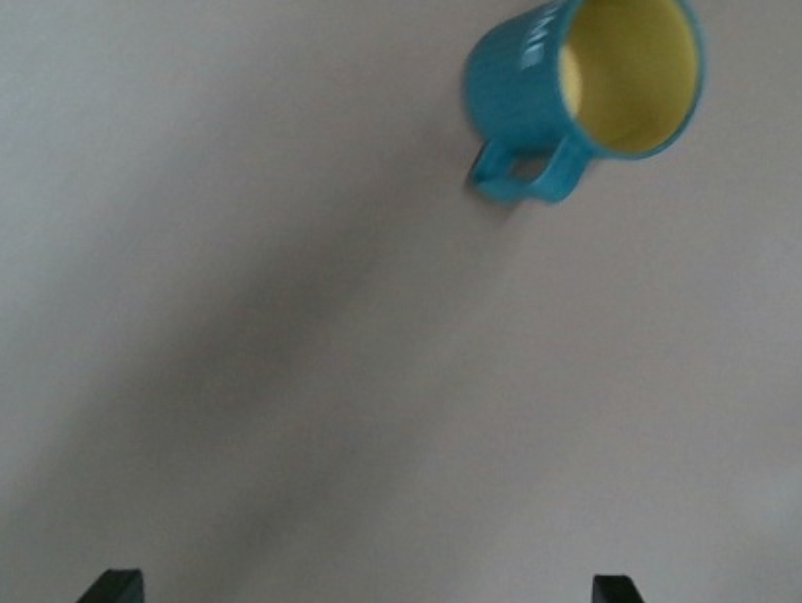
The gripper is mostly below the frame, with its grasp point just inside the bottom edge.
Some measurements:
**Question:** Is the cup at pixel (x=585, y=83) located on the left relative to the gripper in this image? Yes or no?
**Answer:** no

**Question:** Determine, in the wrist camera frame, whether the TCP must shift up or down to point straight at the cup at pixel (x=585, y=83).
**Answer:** up

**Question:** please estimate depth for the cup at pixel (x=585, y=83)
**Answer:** around 15.5 inches

